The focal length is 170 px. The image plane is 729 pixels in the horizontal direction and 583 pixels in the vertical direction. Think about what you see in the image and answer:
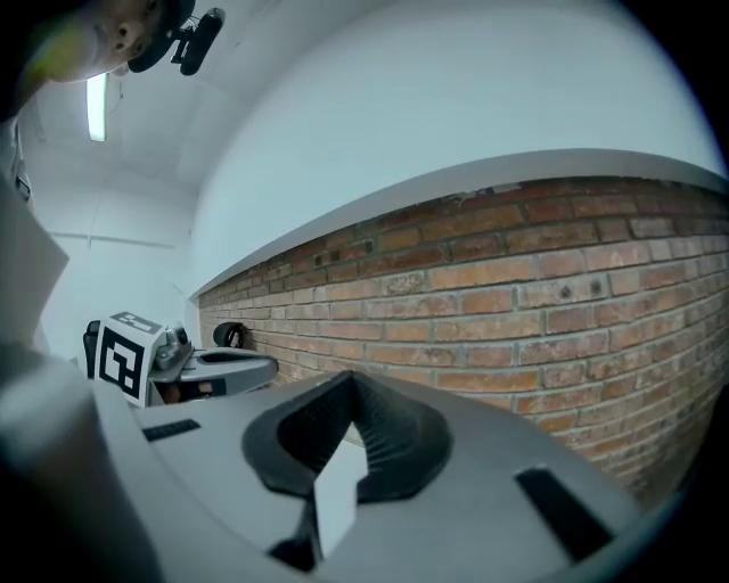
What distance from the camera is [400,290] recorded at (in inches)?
16.14

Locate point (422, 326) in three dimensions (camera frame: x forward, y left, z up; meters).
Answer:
(0.379, -0.137, -0.082)

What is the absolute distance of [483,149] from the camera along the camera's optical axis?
194 millimetres

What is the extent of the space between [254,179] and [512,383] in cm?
104.0

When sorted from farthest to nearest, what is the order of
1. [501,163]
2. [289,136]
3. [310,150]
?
[289,136], [310,150], [501,163]

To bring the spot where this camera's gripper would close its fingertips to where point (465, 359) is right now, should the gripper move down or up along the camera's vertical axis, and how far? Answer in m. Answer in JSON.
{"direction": "down", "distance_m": 0.095}

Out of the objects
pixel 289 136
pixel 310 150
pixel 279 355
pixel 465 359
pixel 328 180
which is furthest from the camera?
pixel 279 355

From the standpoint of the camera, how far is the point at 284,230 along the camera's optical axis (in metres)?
0.433

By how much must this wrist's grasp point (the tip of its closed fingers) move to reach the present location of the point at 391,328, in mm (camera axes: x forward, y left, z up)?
(312, -79, -41)

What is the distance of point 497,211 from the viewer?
295 millimetres

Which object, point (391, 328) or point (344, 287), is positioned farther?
point (344, 287)

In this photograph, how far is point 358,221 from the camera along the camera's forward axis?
416mm

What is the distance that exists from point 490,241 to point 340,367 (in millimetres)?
510

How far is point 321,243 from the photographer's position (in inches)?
21.36

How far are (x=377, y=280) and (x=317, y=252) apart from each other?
0.242 meters

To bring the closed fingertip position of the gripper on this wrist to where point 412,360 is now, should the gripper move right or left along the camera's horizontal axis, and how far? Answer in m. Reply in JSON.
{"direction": "right", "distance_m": 0.128}

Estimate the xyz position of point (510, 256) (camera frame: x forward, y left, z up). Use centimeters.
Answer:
(28.4, -30.3, 6.9)

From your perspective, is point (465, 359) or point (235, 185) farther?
point (235, 185)

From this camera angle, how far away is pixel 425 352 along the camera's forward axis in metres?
0.371

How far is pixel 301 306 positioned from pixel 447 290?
469 millimetres

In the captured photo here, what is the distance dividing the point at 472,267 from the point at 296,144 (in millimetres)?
618

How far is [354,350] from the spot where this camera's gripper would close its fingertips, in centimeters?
38.2

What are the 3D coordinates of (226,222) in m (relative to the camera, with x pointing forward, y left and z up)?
(0.714, 0.695, 0.348)

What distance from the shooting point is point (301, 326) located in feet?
1.932

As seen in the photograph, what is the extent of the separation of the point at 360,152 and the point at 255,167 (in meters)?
0.572

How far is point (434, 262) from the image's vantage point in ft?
1.211

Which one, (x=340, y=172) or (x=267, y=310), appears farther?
(x=267, y=310)
